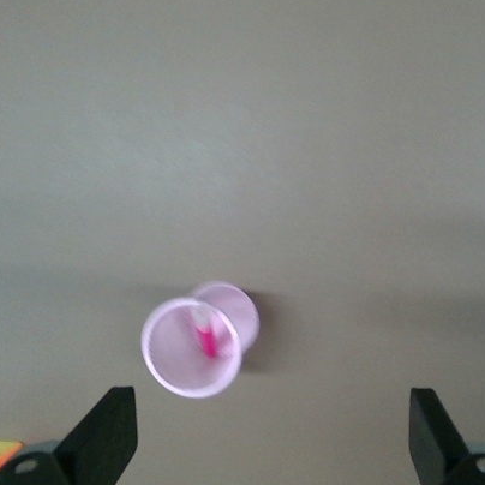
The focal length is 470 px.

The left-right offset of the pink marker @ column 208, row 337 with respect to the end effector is 8.8 centimetres to the left.
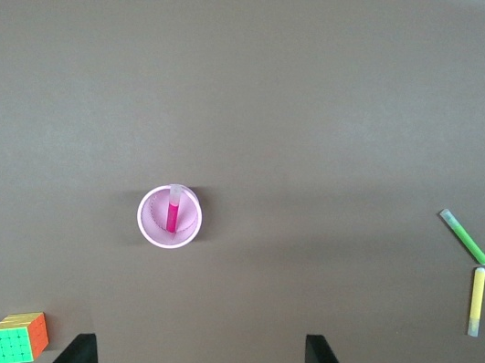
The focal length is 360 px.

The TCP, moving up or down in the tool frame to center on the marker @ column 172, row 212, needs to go 4.6 centimetres up.
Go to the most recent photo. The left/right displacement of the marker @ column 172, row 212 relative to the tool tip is 6.6 centimetres to the left.
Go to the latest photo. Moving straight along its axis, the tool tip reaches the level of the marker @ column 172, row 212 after 36.5 centimetres.
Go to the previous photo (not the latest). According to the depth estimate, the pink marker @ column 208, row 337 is 48.4 centimetres from the camera.
